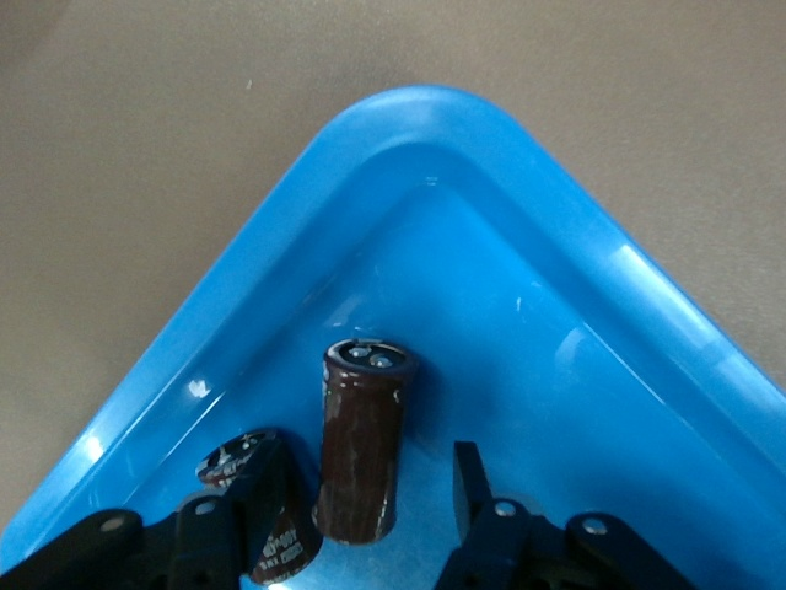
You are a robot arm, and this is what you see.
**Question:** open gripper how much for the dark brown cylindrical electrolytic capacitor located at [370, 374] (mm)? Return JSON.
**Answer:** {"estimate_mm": 23}

